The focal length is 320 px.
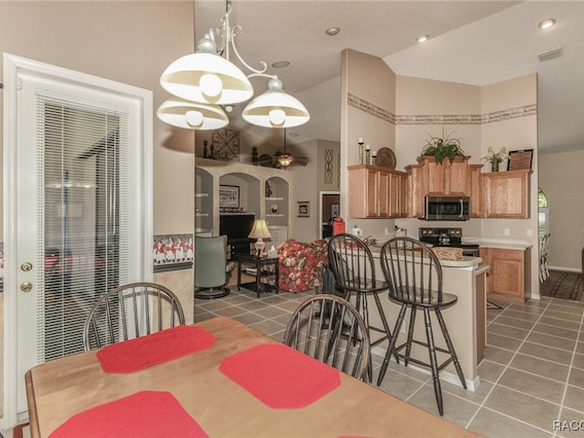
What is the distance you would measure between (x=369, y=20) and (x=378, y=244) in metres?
2.81

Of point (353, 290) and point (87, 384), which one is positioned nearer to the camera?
point (87, 384)

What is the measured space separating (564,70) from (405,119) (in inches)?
92.9

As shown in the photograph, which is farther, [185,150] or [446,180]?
[446,180]

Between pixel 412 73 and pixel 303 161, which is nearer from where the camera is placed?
pixel 412 73

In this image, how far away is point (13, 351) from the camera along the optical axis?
212 centimetres

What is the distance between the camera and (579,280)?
20.9 feet

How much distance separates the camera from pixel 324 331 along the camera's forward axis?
12.7 ft

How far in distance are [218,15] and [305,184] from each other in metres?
6.07

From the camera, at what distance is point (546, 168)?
25.6ft

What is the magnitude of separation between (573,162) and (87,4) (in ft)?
31.6

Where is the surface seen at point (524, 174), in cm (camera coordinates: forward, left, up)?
(489, -365, 70)

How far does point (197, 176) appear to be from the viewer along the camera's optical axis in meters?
8.38

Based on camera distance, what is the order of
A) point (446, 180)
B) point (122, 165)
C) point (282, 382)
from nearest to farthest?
point (282, 382)
point (122, 165)
point (446, 180)

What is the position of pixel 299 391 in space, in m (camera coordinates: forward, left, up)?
(1.15, -0.03, -0.62)

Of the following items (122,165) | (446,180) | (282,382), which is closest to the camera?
(282,382)

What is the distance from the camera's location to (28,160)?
222cm

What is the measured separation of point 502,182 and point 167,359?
5595 millimetres

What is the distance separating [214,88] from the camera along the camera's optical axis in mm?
1337

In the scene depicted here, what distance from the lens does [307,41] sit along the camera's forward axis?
4272 millimetres

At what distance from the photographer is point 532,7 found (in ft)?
11.8

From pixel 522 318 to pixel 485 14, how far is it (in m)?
3.84

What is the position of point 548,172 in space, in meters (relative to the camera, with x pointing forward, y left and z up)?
(7.79, -6.41, 1.17)
